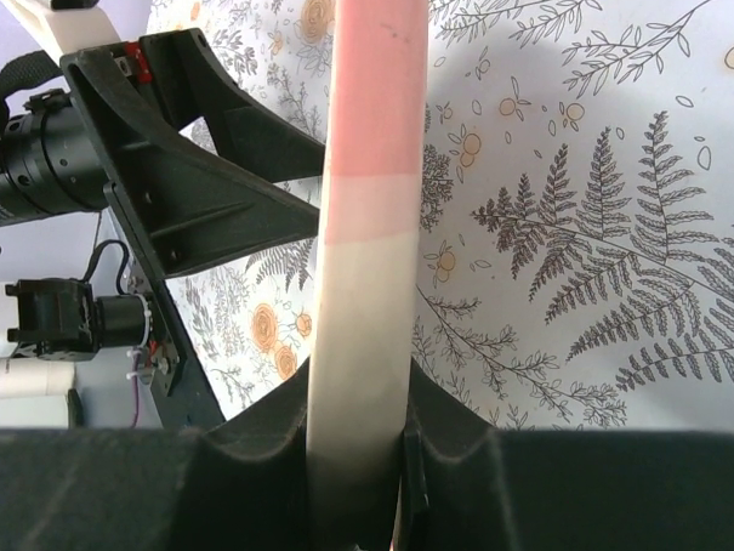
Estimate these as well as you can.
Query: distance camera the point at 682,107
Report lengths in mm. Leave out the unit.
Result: 172
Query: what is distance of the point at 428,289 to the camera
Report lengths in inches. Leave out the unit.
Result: 10.2
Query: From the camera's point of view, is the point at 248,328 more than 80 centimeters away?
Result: No.
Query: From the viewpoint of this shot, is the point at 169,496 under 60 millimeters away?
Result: Yes.
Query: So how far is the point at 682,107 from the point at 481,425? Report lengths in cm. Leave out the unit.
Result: 15.7
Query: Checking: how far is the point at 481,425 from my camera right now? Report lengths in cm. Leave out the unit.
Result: 8.1
